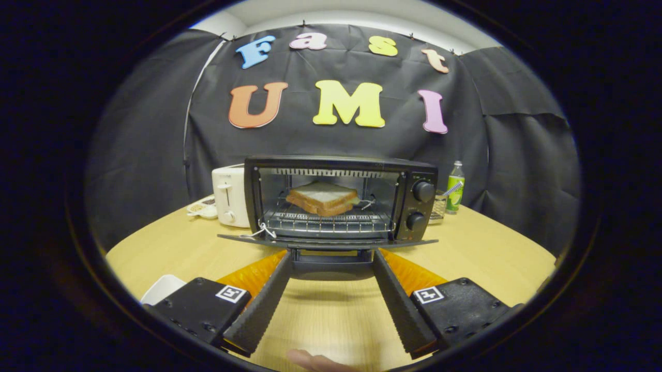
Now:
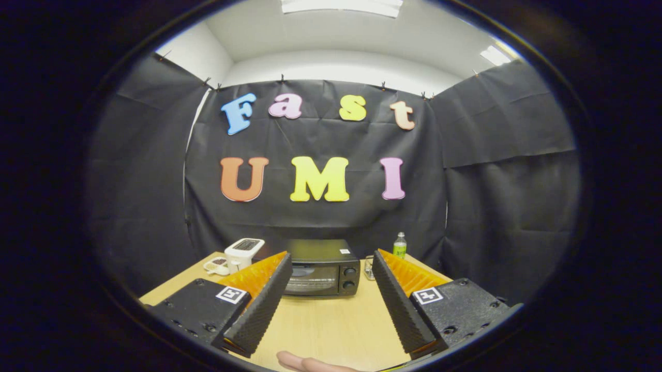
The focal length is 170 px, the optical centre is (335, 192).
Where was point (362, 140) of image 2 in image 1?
[396, 72]
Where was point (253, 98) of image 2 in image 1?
[272, 38]
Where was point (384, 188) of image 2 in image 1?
[425, 119]
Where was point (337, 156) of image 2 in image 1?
[369, 82]
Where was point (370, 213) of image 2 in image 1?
[410, 144]
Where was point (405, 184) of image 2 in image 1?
[447, 120]
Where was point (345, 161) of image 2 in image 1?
[379, 87]
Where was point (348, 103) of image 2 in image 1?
[377, 41]
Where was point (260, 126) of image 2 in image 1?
[279, 58]
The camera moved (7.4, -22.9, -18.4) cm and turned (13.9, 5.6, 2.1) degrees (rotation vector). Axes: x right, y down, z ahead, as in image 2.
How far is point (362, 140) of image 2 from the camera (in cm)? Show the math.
In image 1: (396, 72)
Lens distortion: too large to triangulate
Depth ≈ 109.5 cm
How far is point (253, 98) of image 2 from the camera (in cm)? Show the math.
In image 1: (272, 38)
Lens distortion: too large to triangulate
Depth ≈ 101.1 cm
